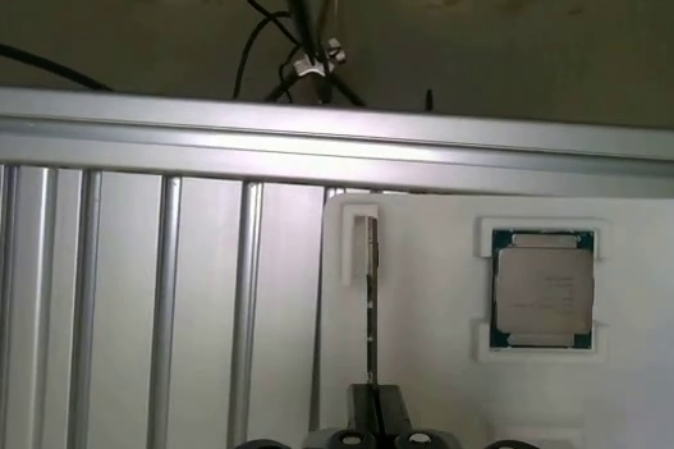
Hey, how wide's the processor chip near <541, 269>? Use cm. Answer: 4.3
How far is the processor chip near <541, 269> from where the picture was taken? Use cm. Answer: 22.1
